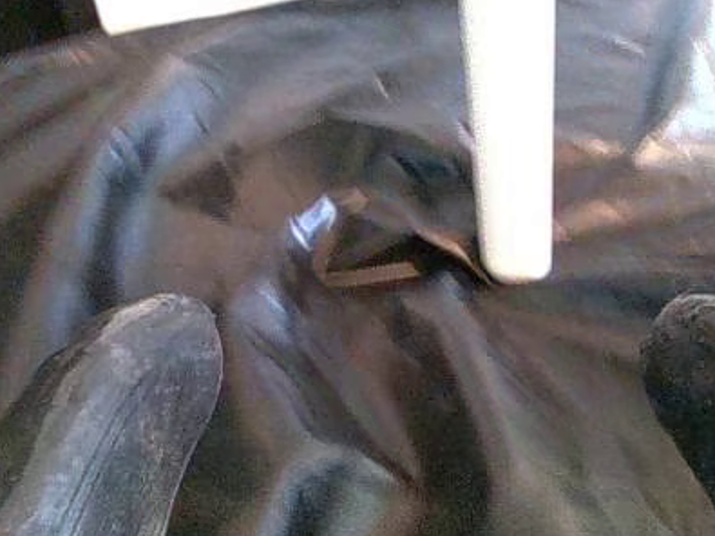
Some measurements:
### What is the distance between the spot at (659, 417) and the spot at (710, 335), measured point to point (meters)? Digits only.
0.018

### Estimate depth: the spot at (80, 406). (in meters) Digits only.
0.069

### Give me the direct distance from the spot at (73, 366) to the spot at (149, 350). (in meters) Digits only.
0.009

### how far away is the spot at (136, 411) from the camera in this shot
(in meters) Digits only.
0.074

